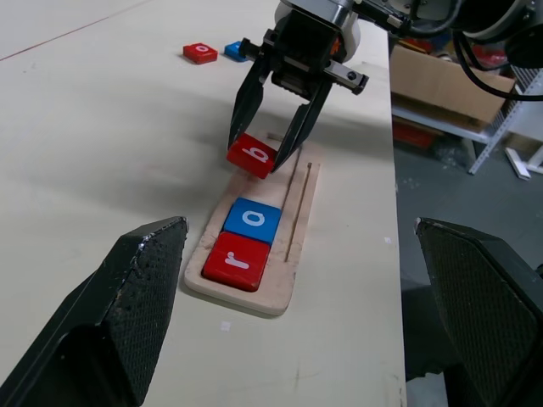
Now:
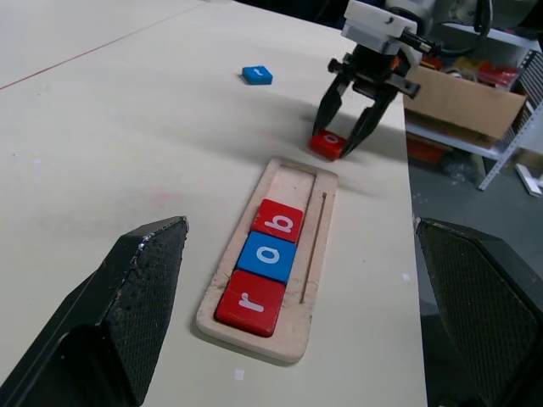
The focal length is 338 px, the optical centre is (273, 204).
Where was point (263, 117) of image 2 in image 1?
hidden
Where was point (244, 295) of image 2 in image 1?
[230, 254]
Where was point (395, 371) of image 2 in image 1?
[375, 322]
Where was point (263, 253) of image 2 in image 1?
[249, 216]
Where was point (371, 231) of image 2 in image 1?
[354, 199]
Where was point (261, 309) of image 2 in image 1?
[247, 266]
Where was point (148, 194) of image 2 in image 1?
[137, 165]
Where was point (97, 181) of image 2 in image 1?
[86, 152]
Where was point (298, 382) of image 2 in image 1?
[282, 332]
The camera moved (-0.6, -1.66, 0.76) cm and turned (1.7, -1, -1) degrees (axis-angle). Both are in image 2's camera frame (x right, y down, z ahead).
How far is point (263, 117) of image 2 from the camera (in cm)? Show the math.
Same point in image 1: hidden, so can't triangulate
Depth by eye: about 36.7 cm
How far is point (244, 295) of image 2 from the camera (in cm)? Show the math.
Same point in image 1: (230, 254)
Lens distortion: small
Without the rotation = (230, 254) rotated by (-1.7, 1, 1) degrees = (235, 263)
Disparity in y = 263 - 295 = -32 px
Pixels from centre = 263 - 204 = 59 px
Depth = (focal length * move down - pixels from centre * move ahead) / disparity = (338 * (-1.66) - 59 * 0.76) / (-32) = (-561.08 - 44.84) / (-32) = -605.92 / (-32) = 18.9 cm
